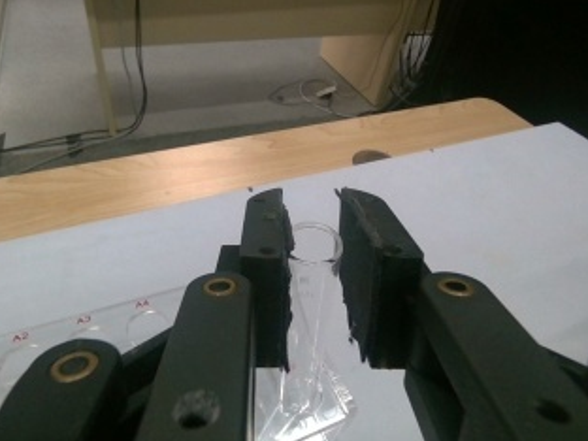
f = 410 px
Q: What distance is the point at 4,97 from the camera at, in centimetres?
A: 161.5 centimetres
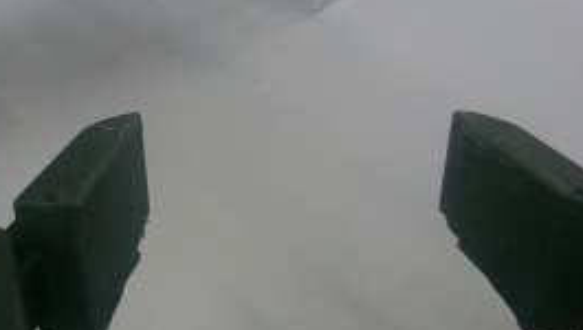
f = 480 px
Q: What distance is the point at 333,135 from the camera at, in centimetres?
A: 24.4 centimetres
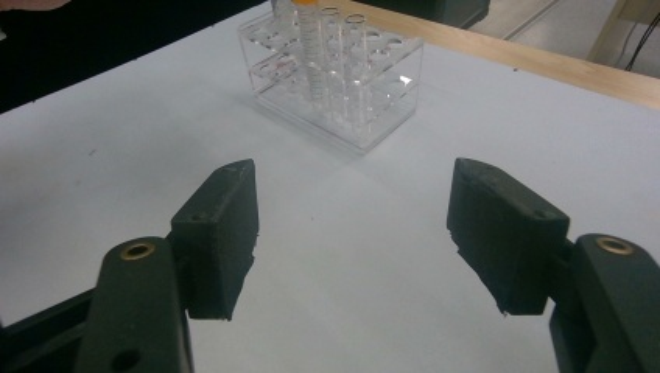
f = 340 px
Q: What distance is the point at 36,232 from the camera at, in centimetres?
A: 26.2 centimetres
